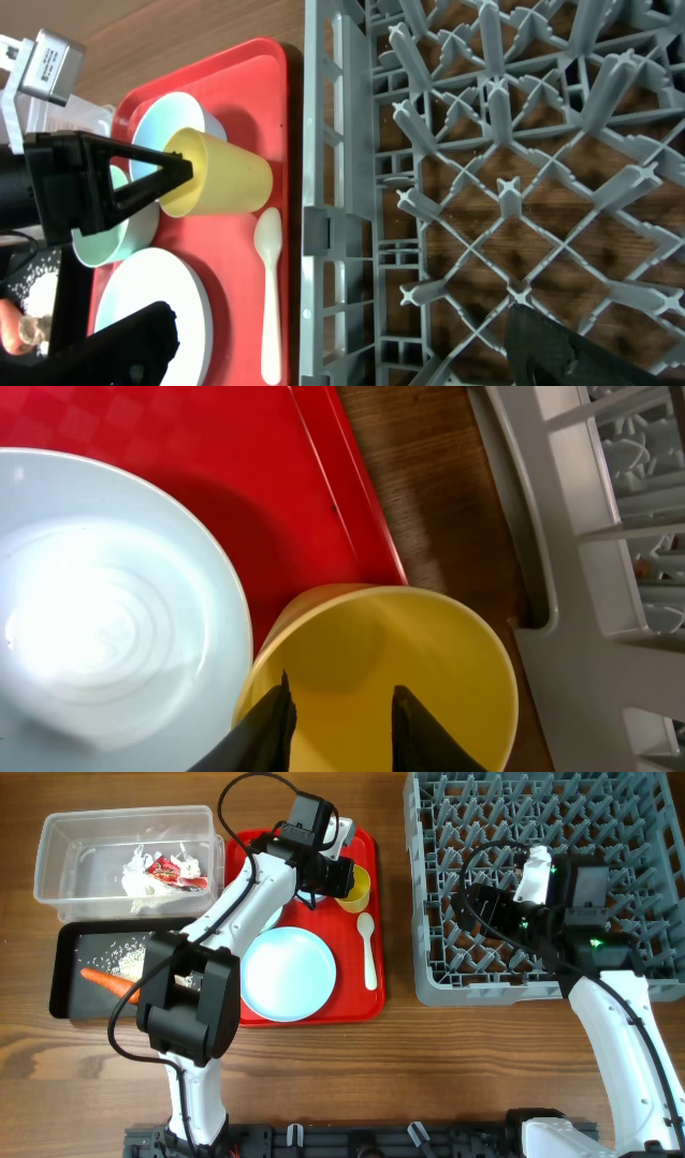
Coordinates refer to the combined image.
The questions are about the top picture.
The remaining forward travel before the fingers are even with the light-blue bowl located at (171,113) is 328 millimetres.
In the left-right direction, the light-blue bowl located at (171,113) is displaced from the claw by 195 millimetres to the left.
